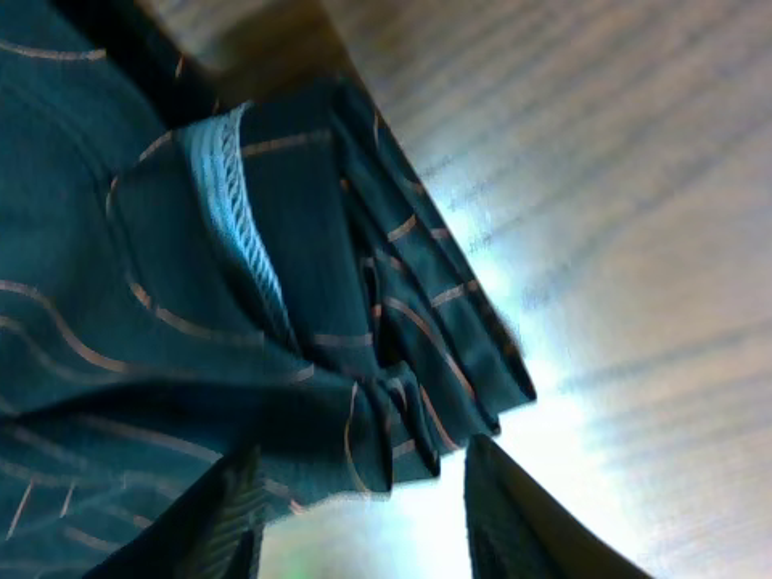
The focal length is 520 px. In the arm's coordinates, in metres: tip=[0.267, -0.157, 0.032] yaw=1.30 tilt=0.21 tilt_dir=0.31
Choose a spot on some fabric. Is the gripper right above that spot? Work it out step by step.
Fabric: pixel (92, 348)
Spot straight below the gripper: (342, 343)
Gap right in the picture: about -0.060 m
Gap up in the picture: about -0.002 m
Picture right, in the arm's axes = (cos(yaw), sin(yaw)) = (cos(1.30), sin(1.30)) = (0.267, 0.964)
Picture up, in the arm's axes = (-sin(yaw), cos(yaw)) = (-0.964, 0.267)
Move = gap right * picture right + gap up * picture up = -0.060 * (0.267, 0.964) + (-0.002) * (-0.964, 0.267) = (-0.014, -0.058) m
Goal = tip + move = (0.267, -0.157) + (-0.014, -0.058) = (0.253, -0.215) m
Distance to move = sqrt((-0.014)^2 + (-0.058)^2) = 0.060 m
Lined up (within 0.02 m)? 0.060 >= 0.02, so no
